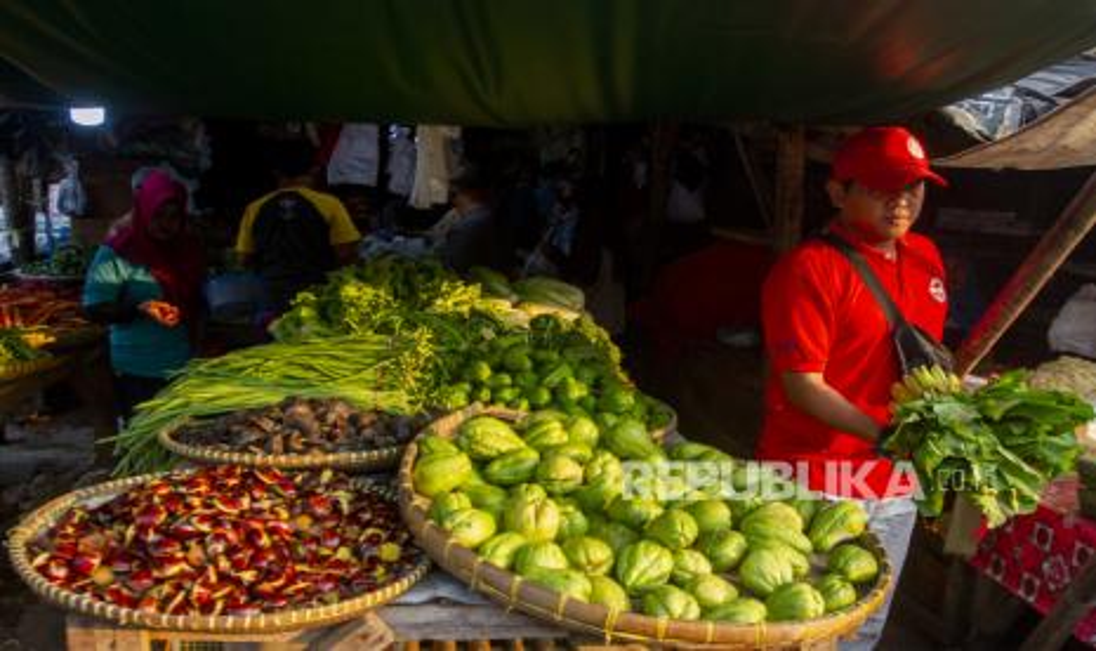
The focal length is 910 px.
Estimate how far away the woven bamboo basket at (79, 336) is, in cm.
599.6
